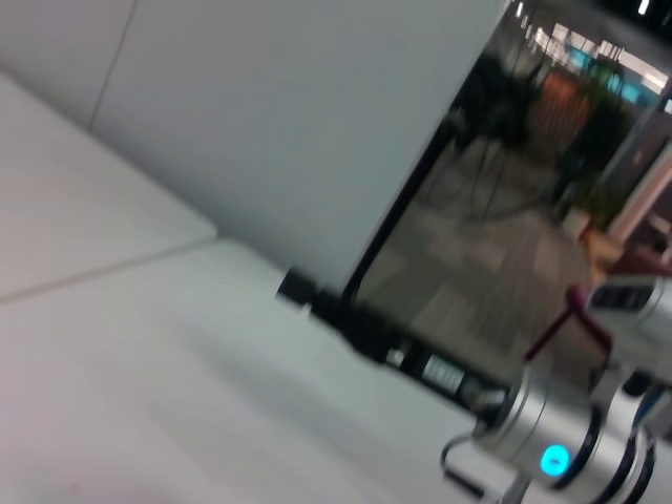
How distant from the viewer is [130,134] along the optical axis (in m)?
0.78

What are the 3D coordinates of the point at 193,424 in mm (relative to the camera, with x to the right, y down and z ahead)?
(-90, 113, 429)

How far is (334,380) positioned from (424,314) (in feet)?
7.09

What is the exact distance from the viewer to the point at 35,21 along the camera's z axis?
2.583 ft

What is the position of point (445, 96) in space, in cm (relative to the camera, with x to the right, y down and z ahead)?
(12.0, -16.4, 66.0)

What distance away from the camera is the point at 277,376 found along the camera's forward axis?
526 mm

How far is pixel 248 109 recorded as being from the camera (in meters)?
0.72

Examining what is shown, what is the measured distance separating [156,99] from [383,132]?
276 millimetres

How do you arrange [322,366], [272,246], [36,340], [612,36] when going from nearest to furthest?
1. [36,340]
2. [322,366]
3. [272,246]
4. [612,36]

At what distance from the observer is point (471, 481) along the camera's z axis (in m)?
0.53

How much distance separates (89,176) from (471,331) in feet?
7.60

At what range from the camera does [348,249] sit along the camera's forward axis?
2.395 feet

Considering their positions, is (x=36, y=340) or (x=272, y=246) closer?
(x=36, y=340)

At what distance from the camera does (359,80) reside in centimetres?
68.0

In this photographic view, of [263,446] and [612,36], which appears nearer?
[263,446]

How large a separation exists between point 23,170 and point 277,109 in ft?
0.88

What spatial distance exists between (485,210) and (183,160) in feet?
11.18

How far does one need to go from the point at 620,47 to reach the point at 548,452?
4.20 meters

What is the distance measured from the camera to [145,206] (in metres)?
0.69

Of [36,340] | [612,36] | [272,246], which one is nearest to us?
[36,340]

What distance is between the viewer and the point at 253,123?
72.7 centimetres

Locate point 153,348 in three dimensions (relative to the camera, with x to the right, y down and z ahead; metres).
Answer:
(-0.130, 0.069, 0.479)

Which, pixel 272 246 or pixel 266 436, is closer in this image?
pixel 266 436
